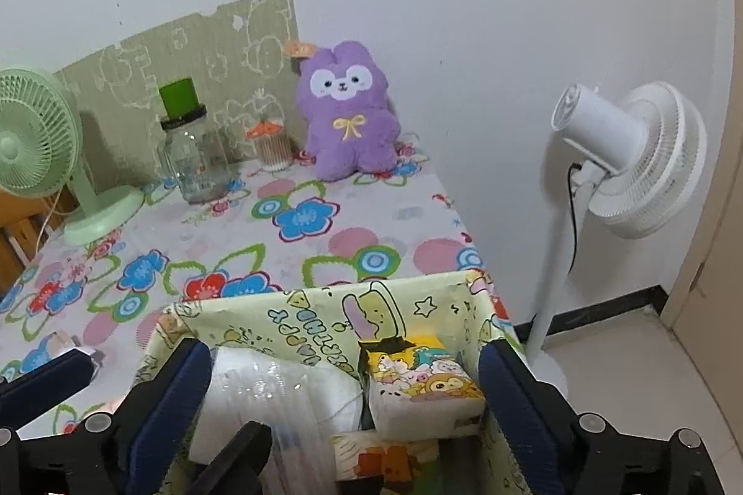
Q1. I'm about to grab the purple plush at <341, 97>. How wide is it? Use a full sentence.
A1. The estimated width of the purple plush at <341, 97> is 12.0 centimeters.

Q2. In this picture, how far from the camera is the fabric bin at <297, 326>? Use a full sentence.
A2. The distance from the camera to the fabric bin at <297, 326> is 22.2 centimeters.

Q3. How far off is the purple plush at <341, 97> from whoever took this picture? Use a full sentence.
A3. Relative to the camera, the purple plush at <341, 97> sits at a depth of 50.6 centimeters.

